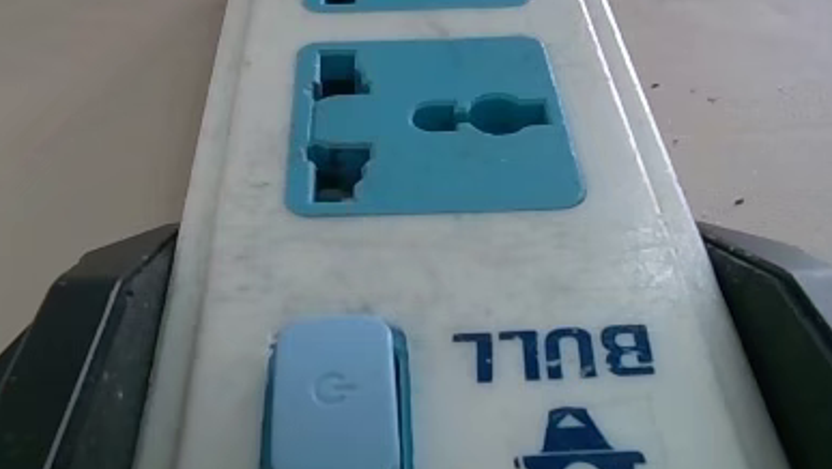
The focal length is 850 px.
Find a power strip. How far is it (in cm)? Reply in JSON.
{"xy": [458, 439], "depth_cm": 7.2}
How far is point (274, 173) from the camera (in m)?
0.10
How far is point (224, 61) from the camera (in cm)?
11.5
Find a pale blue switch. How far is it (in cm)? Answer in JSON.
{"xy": [334, 375], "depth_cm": 7.3}
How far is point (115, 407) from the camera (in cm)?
7.0
